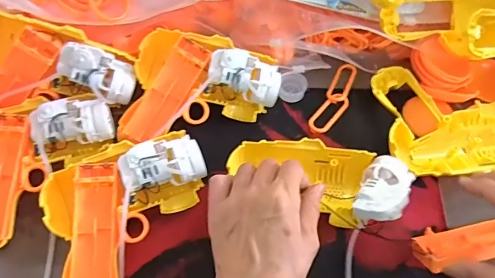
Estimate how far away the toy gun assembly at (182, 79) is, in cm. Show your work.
Edges: (125, 110), (265, 110)
Real size ≈ 13.6 cm
Size in the image = 265 − 125 = 140 px
Focal length ≈ 400 px
Depth = focal length × real size / size in the image = 400 × 13.6 / 140 = 38.9 cm
